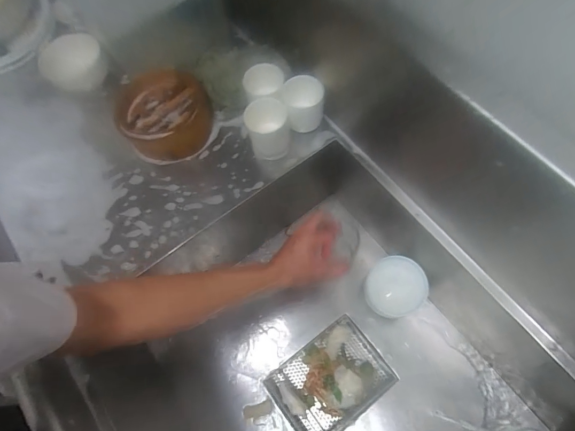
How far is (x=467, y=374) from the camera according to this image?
0.580 meters

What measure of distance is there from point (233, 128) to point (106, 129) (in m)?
0.255

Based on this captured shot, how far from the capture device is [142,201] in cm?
56.2

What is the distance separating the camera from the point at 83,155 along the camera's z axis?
633 millimetres

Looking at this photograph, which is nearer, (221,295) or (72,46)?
(221,295)

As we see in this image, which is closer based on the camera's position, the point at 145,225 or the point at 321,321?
the point at 145,225

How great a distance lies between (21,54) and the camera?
0.689 m

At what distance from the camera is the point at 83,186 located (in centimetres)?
59.4

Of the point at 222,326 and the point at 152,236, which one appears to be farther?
the point at 222,326

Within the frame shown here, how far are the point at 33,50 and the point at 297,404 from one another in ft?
2.728

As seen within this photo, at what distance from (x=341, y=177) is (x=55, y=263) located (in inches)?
19.59

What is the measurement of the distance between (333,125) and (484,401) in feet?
1.847

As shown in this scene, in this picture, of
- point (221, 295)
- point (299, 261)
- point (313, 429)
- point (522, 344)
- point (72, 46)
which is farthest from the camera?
point (72, 46)

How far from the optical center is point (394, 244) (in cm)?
68.3

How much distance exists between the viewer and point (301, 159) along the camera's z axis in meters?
0.568

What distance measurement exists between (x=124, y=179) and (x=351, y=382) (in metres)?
0.563

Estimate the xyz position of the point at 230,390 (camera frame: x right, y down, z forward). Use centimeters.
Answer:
(-10.7, 32.8, 61.0)

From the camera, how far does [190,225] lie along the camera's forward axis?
1.748 feet

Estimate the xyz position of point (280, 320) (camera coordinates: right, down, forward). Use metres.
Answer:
(-0.013, 0.209, 0.649)

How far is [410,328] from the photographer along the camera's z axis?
0.634m

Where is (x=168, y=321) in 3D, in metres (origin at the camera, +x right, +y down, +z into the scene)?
(-0.149, 0.134, 0.422)

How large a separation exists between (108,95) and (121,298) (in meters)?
0.469

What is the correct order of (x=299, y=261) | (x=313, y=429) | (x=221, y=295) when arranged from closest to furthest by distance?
1. (x=221, y=295)
2. (x=299, y=261)
3. (x=313, y=429)
